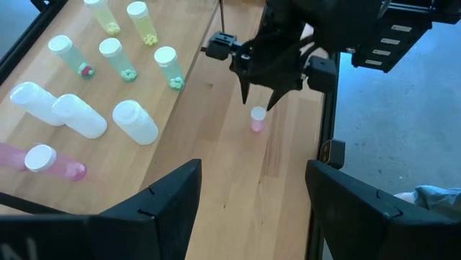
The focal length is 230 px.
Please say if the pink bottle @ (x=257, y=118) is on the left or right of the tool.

right

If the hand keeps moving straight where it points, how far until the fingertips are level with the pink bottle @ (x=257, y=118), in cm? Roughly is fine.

30 centimeters

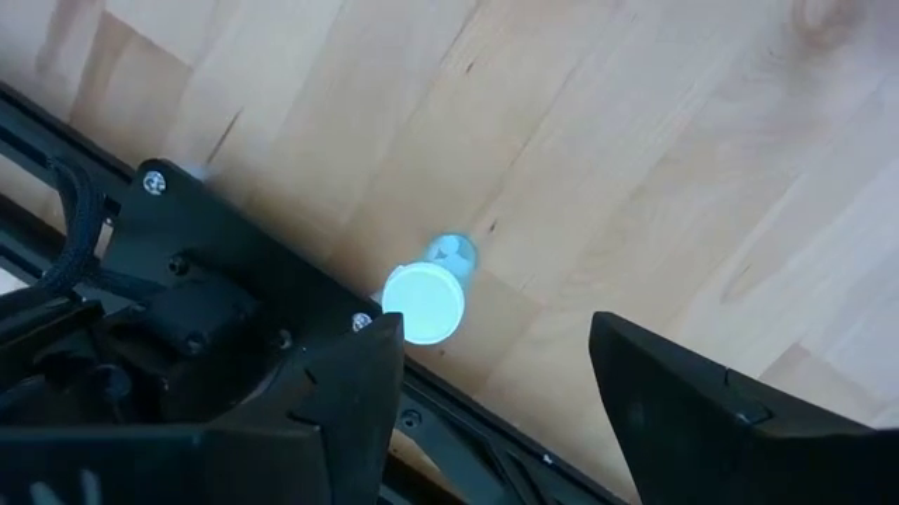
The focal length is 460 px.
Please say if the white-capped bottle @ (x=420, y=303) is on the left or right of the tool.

left

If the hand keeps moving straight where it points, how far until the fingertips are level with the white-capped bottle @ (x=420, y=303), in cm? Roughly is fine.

4 centimeters

